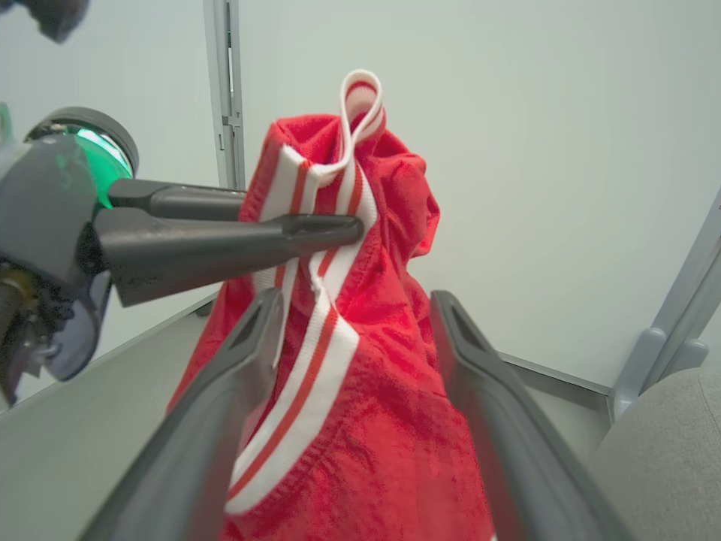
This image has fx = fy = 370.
need distance the spot at pixel column 472, row 26 to the spot at pixel column 366, row 495
In mm, please. Reply in plain English. The spot at pixel column 472, row 26 and the spot at pixel column 366, row 495 sit about 733 mm from each other.
Which one is deeper in the image, the spot at pixel column 472, row 26 or the spot at pixel column 253, row 497? Reply in plain English. Of the pair the spot at pixel column 253, row 497 and the spot at pixel column 472, row 26, the one farther out is the spot at pixel column 472, row 26.
Which of the spot at pixel column 562, row 214 or the spot at pixel column 327, row 391 is the shorter distance from the camera? Reply in plain English. Between the spot at pixel column 562, row 214 and the spot at pixel column 327, row 391, the lens is nearest to the spot at pixel column 327, row 391.
Can you tell how far the spot at pixel column 191, row 261 is from the camera? In mm, please. Reply in plain English. The z-distance from the camera to the spot at pixel column 191, row 261 is 110 mm.
Depth reading at the spot at pixel column 343, row 240? In mm, please. Reply in plain English. The spot at pixel column 343, row 240 appears at a camera distance of 128 mm.
I need to know: is the spot at pixel column 366, row 495 over 300 mm from the camera? (yes/no) No.
